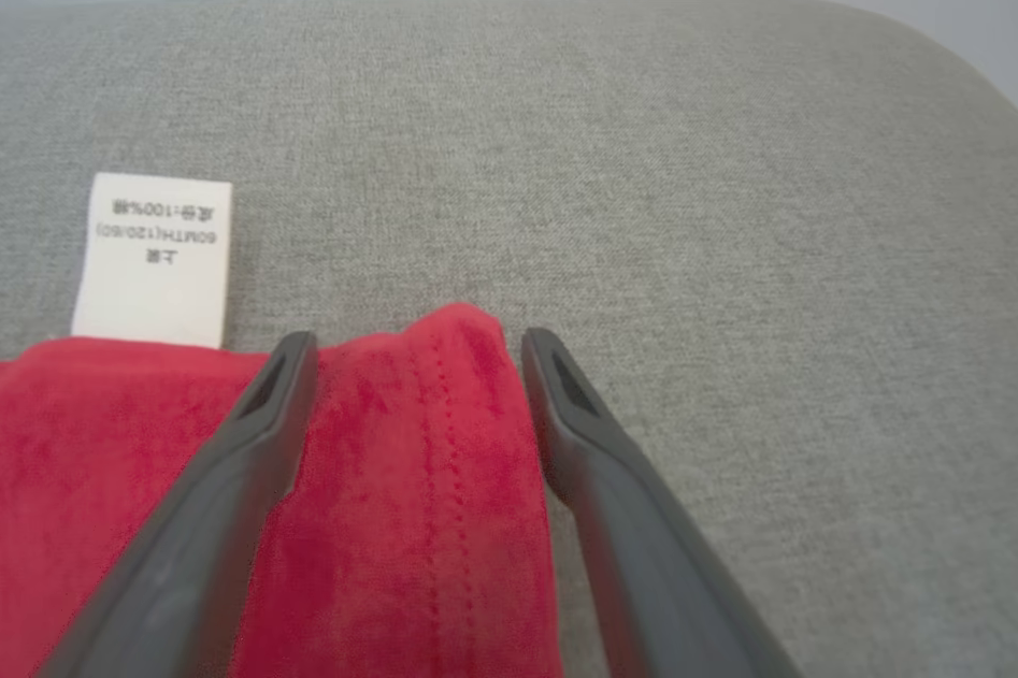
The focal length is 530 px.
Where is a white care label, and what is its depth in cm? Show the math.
Pixel: (157, 260)
Opposite edges: (146, 340), (160, 178)
Size in the image = sqrt((160 - 146)**2 + (340 - 178)**2) = 163 px
Real size ~ 3.3 cm
Depth = focal length * real size / size in the image = 530 * 3.3 / 163 = 10.7 cm
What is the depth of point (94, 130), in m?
0.143
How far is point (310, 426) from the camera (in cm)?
9.5
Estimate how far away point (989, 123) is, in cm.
18.4
